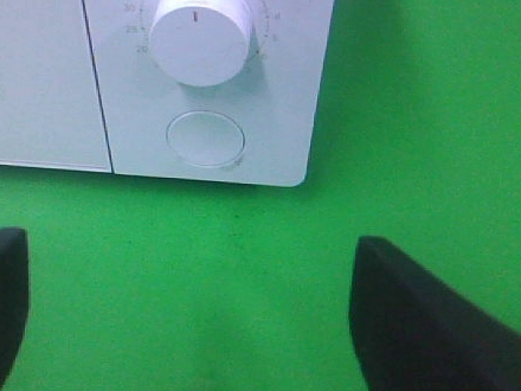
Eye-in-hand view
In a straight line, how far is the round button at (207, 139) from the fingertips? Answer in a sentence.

Distance from the claw tips to the round button at (207, 139) is estimated at 5.7 inches.

